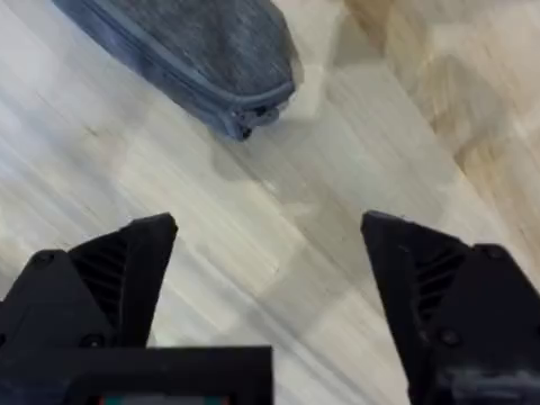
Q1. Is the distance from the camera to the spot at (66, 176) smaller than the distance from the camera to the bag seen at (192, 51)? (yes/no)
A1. No.

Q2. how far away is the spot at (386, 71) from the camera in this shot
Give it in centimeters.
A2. 29.2

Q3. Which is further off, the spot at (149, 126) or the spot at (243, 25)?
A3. spot at (149, 126)

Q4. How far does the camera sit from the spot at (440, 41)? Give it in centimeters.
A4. 27.8

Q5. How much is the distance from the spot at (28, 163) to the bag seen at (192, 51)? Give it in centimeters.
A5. 21.7

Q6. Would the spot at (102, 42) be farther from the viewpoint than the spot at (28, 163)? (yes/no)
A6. No.

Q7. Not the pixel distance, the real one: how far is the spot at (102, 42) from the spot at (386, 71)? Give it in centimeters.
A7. 19.0

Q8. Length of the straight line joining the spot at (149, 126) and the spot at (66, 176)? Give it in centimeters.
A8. 9.4

